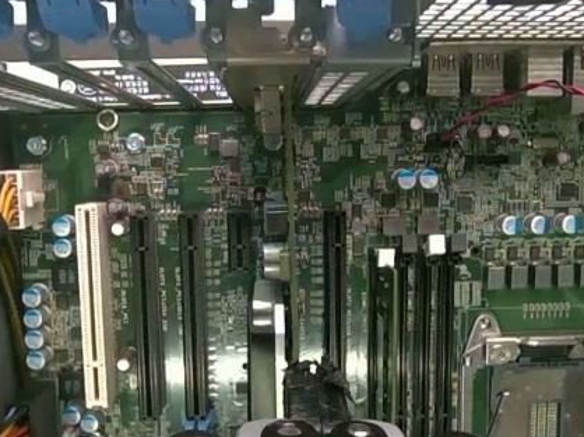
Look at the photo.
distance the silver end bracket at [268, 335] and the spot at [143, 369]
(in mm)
The spot at [143, 369] lies at a distance from the silver end bracket at [268, 335] of about 94 mm.

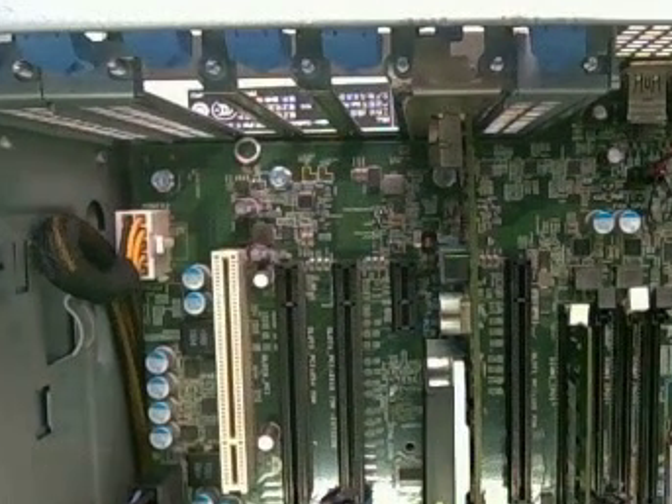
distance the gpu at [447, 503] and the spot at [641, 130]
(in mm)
The spot at [641, 130] lies at a distance from the gpu at [447, 503] of about 149 mm.

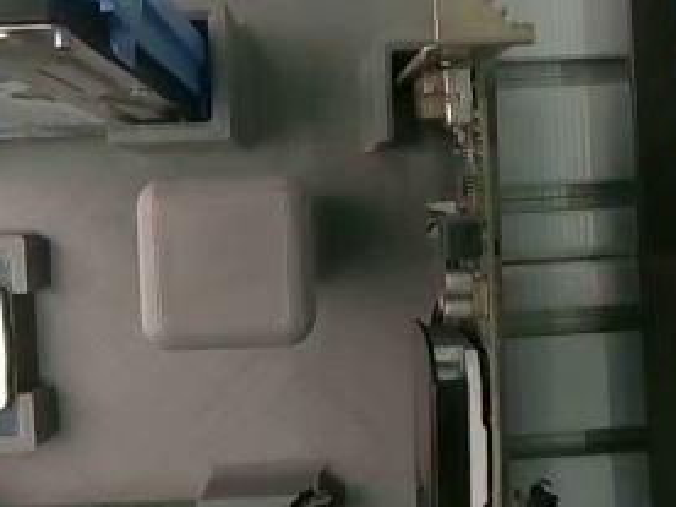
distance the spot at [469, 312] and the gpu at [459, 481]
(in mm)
The gpu at [459, 481] lies at a distance from the spot at [469, 312] of about 39 mm.

